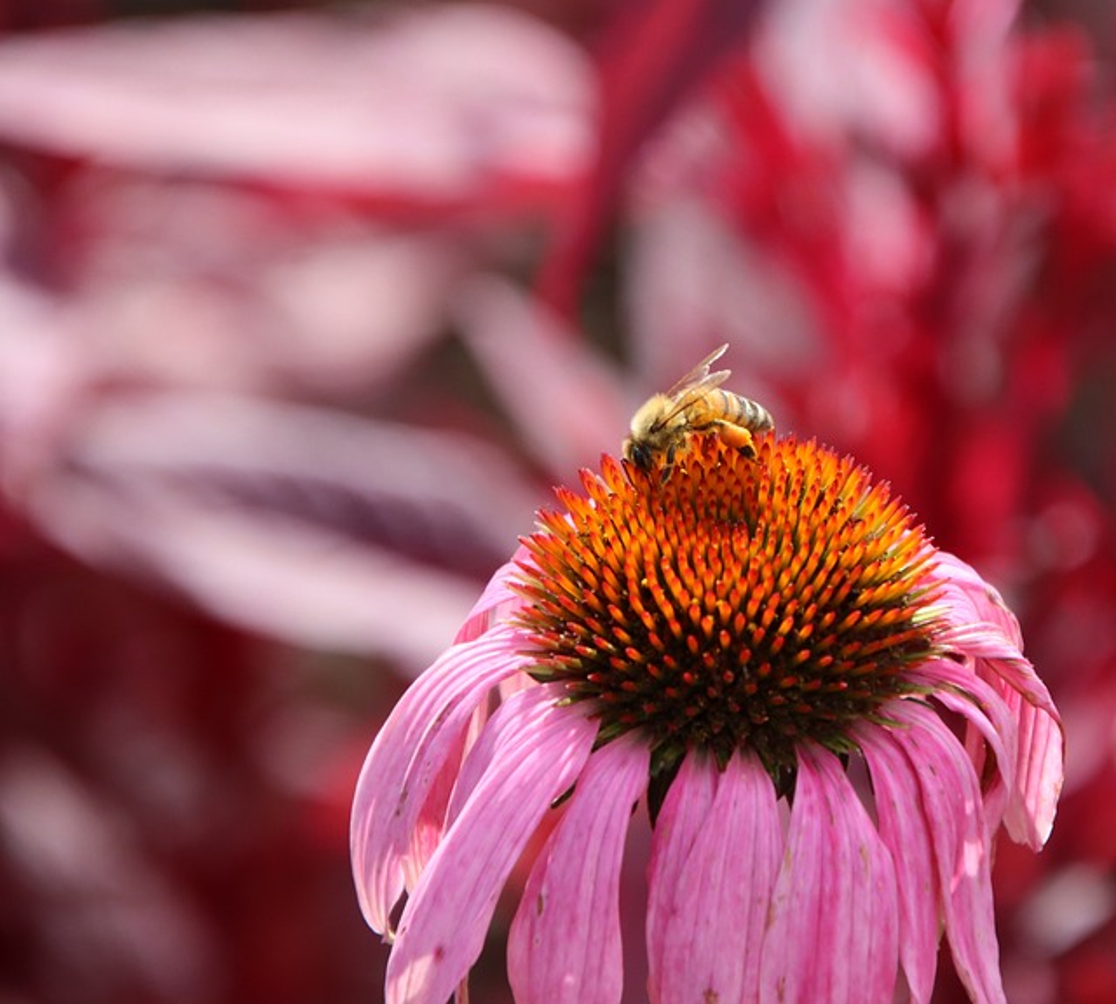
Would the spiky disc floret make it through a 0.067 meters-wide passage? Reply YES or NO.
YES.

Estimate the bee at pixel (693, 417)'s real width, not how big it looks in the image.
0.005 meters.

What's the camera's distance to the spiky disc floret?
0.210 meters.

